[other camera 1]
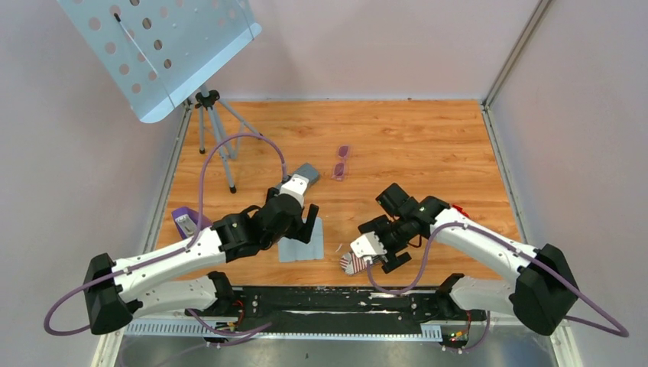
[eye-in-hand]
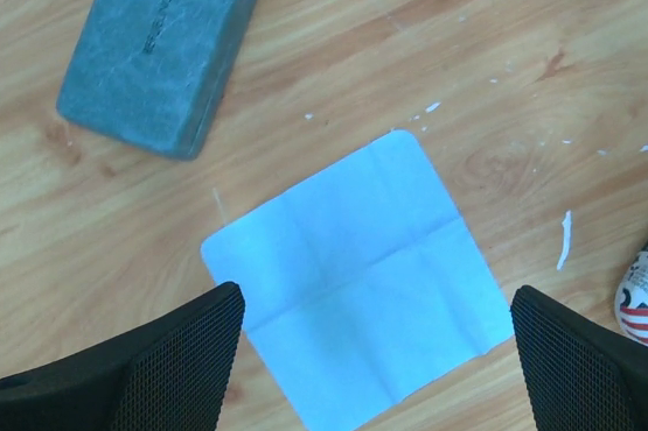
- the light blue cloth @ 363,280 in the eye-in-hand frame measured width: 0.14 metres
